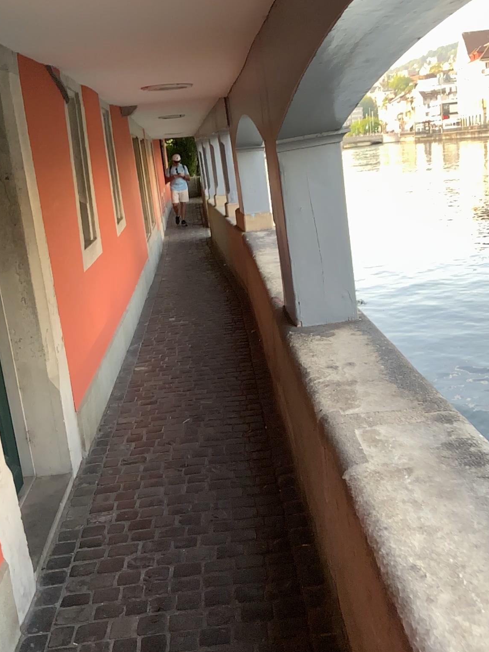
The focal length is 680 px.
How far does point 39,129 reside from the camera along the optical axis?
332 cm

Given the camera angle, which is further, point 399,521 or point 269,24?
point 269,24

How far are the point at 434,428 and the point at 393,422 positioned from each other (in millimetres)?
128

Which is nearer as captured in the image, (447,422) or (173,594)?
(447,422)

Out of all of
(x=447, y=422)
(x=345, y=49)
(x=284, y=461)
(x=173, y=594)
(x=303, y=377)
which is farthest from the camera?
(x=284, y=461)

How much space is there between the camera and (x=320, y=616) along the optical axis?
2.17 m

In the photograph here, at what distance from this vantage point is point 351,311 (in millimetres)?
3165

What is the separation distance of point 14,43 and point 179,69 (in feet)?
4.27

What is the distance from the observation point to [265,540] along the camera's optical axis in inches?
103

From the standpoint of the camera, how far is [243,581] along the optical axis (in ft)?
7.82

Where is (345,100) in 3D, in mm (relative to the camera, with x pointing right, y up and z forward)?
(364, 812, 2423)

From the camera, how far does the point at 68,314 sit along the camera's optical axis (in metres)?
3.51

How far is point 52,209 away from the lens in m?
3.42

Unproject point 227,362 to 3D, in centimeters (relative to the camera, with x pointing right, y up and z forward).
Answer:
(-12, -26, 490)

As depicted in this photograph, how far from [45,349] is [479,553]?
7.66ft

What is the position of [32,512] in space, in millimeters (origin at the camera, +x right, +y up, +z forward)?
(-909, -799, 2971)

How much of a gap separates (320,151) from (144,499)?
1717 millimetres

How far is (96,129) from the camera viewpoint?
473 cm

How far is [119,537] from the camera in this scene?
9.00ft

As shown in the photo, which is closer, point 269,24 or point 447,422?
point 447,422

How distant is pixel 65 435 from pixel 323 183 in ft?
5.61

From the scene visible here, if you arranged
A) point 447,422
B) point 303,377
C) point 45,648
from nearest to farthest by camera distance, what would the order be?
point 447,422
point 45,648
point 303,377

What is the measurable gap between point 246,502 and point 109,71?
103 inches
